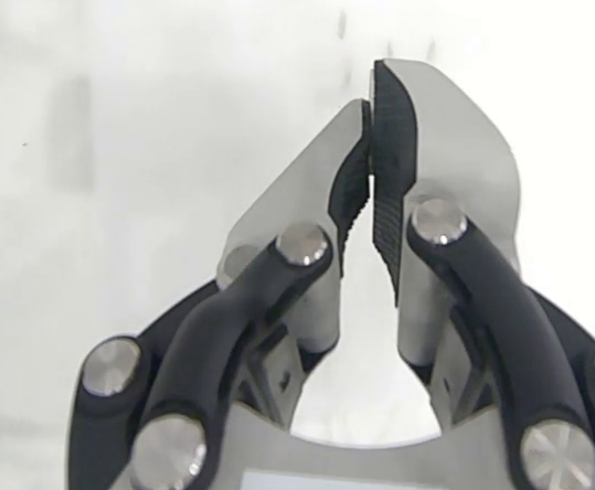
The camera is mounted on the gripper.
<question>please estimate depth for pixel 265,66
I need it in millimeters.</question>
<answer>158</answer>
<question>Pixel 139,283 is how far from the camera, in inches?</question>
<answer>7.1</answer>
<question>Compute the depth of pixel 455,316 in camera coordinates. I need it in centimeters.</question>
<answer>7.2</answer>
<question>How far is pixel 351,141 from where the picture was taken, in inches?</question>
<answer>4.1</answer>
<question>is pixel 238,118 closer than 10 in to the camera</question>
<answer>yes</answer>
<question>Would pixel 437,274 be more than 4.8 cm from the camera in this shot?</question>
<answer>yes</answer>
